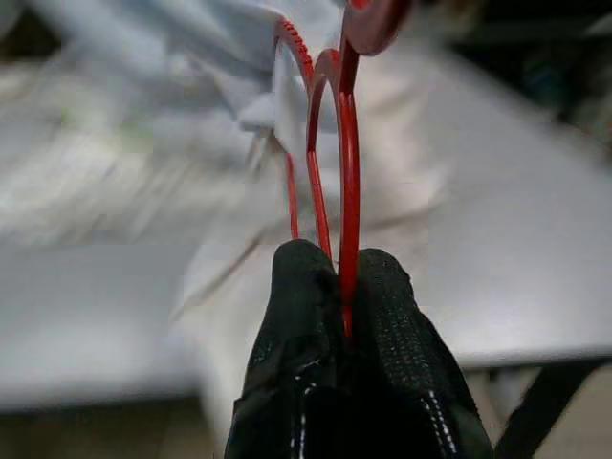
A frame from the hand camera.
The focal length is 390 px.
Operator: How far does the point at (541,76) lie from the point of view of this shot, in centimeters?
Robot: 90.8
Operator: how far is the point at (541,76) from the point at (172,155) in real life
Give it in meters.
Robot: 0.950
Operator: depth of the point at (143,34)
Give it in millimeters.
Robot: 276
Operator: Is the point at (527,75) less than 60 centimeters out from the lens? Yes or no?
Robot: No.
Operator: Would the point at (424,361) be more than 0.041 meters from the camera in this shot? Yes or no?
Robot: Yes.
